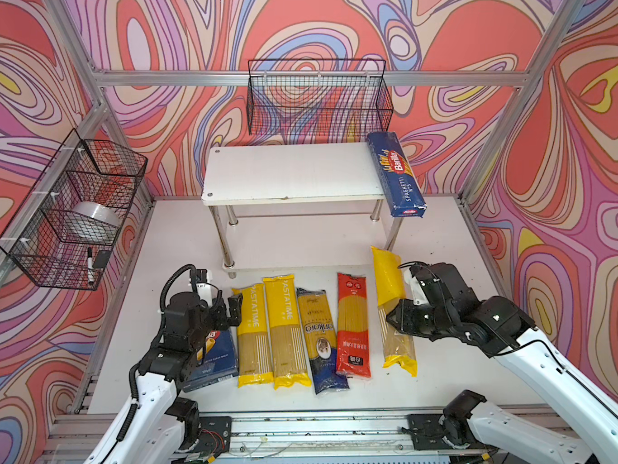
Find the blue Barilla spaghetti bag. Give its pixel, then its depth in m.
(407, 202), 0.692 m
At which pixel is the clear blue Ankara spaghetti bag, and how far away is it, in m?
(328, 370), 0.818 m
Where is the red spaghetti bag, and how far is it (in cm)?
(353, 345), 85.4 cm
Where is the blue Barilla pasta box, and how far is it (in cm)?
(218, 359), 79.2 cm
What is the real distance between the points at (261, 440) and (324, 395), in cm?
17.1
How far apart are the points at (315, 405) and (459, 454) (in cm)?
33.5
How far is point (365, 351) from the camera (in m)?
0.86
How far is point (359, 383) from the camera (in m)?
0.82
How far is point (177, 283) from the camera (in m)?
0.59
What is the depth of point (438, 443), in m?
0.74
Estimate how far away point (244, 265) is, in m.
0.97
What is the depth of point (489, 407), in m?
0.64
